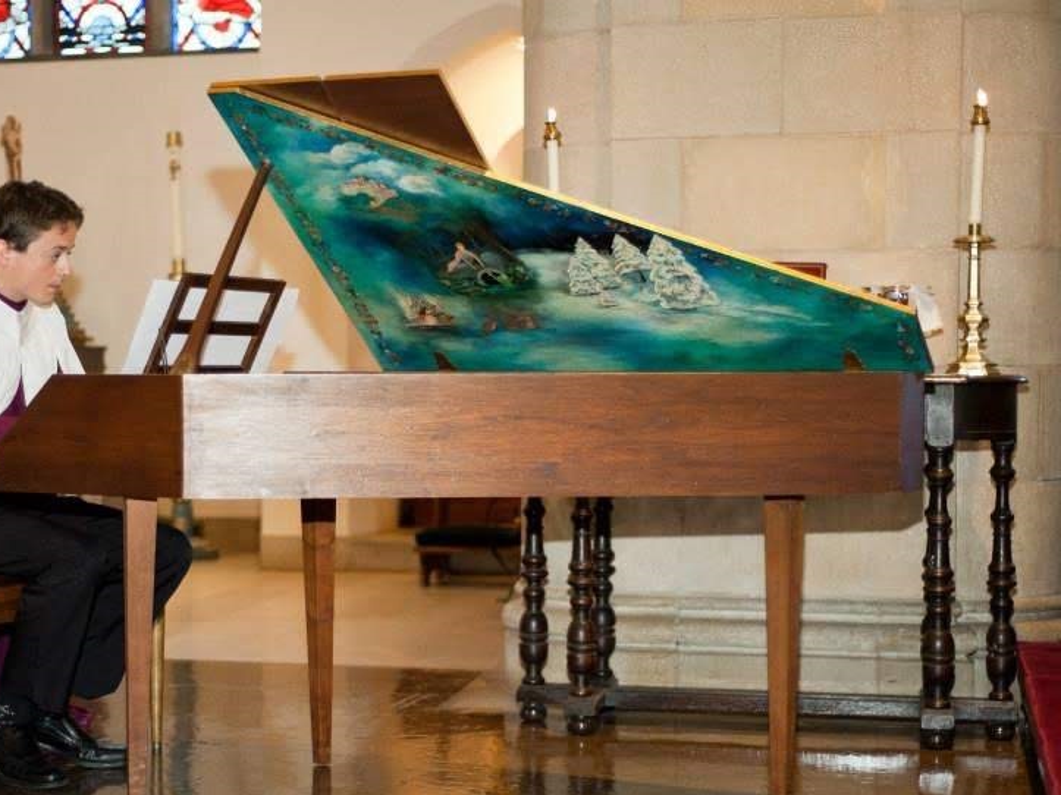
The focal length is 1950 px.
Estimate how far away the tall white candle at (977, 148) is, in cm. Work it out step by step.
Opposite edges: (981, 88), (977, 225)
Actual size ~ 34.2 cm
Size in pixels = sqrt((981 - 977)**2 + (225 - 88)**2) = 137 px
Distance from the camera = focal length * actual size / size in pixels = 1950 * 34.2 / 137 = 486.8 cm
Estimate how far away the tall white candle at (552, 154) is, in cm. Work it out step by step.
Opposite edges: (552, 106), (552, 191)
Actual size ~ 22.3 cm
Size in pixels = 191 - 106 = 85 px
Distance from the camera = focal length * actual size / size in pixels = 1950 * 22.3 / 85 = 511.6 cm
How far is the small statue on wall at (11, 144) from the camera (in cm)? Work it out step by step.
Opposite edges: (11, 115), (11, 181)
Actual size ~ 39.1 cm
Size in pixels = 181 - 115 = 66 px
Distance from the camera = focal length * actual size / size in pixels = 1950 * 39.1 / 66 = 1155.2 cm
